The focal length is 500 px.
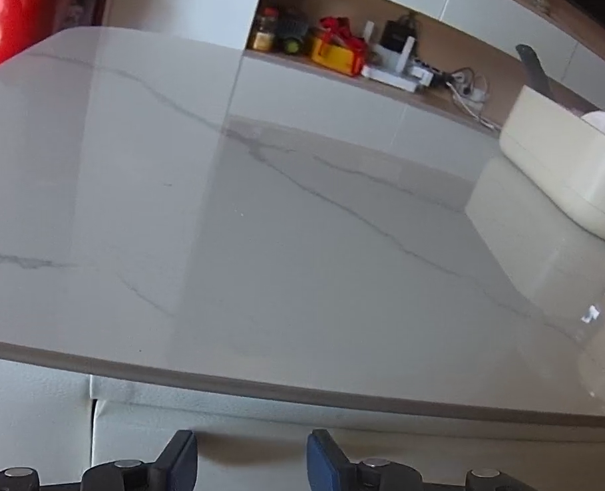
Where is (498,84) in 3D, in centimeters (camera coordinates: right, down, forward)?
(86.9, -72.8, 197.8)

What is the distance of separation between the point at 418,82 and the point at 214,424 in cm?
197.6

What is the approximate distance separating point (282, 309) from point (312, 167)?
6.78 inches

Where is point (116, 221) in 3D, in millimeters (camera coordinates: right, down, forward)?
(-84, -12, 214)

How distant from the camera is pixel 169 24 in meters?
1.591

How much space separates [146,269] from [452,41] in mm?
2040

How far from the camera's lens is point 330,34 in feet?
5.802

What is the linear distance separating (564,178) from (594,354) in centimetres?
34.4

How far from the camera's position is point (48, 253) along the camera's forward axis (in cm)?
18.0

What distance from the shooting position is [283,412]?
15.7 cm

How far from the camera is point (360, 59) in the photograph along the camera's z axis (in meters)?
1.791

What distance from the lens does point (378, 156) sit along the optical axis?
42.1 cm

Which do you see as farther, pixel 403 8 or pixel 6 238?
pixel 403 8

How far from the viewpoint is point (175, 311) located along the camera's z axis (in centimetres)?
17.5

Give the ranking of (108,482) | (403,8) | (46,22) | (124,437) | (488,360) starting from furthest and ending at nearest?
(403,8)
(46,22)
(488,360)
(124,437)
(108,482)

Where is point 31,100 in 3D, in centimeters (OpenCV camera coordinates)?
(-19.6, -11.5, 31.5)

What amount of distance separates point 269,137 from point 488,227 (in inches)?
7.09

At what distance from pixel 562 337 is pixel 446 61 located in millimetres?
1936

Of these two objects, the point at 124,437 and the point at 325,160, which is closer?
the point at 124,437

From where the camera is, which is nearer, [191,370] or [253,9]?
[191,370]

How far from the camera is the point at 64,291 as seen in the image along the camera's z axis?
6.51 inches

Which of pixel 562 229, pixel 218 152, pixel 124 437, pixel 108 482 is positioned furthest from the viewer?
pixel 562 229

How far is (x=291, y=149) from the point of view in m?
0.364
